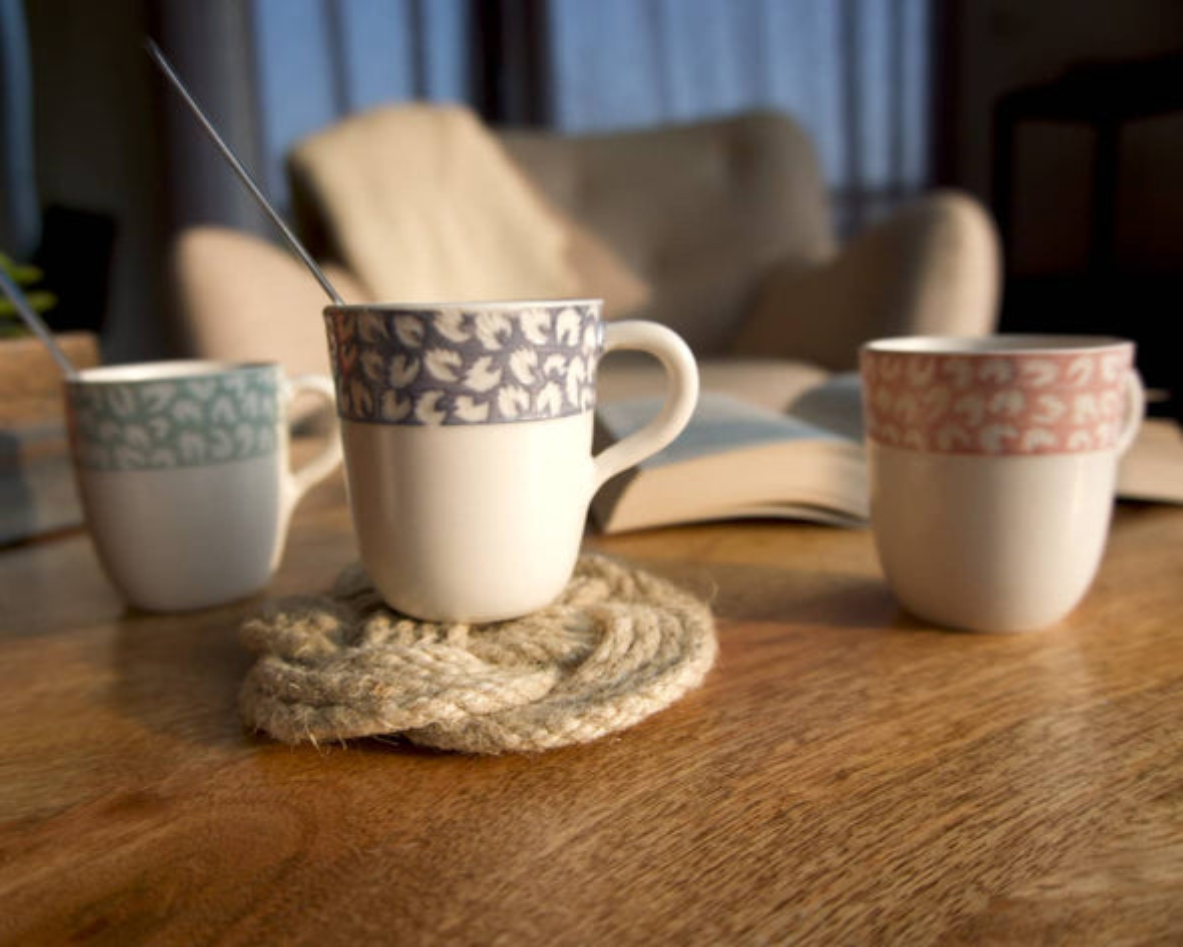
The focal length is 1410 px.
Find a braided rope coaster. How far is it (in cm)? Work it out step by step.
Location: (476, 667)
Opposite edges: (243, 683), (716, 647)
Apparent size = √((716 − 243)² + (683 − 647)²) = 474 px
Actual size ≈ 14.2 cm
Distance from the camera = focal length × actual size ÷ apparent size = 1410 × 14.2 ÷ 474 = 42.2 cm
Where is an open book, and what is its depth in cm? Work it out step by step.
Location: (740, 462)
Opposite edges: (600, 488), (861, 450)
Apparent size = √((861 − 600)² + (488 − 450)²) = 264 px
Actual size ≈ 11.9 cm
Distance from the camera = focal length × actual size ÷ apparent size = 1410 × 11.9 ÷ 264 = 63.6 cm
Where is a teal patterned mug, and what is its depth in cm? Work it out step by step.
Location: (189, 474)
Opposite edges: (165, 610), (209, 362)
Apparent size = √((209 − 165)² + (610 − 362)²) = 252 px
Actual size ≈ 9.5 cm
Distance from the camera = focal length × actual size ÷ apparent size = 1410 × 9.5 ÷ 252 = 53.2 cm
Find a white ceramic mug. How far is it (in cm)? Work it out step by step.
Location: (482, 444)
Opposite edges: (377, 588), (594, 299)
Apparent size = √((594 − 377)² + (588 − 299)²) = 361 px
Actual size ≈ 11.2 cm
Distance from the camera = focal length × actual size ÷ apparent size = 1410 × 11.2 ÷ 361 = 43.7 cm
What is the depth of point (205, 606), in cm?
54.0
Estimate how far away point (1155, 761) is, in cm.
39.5
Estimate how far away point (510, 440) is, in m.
0.433
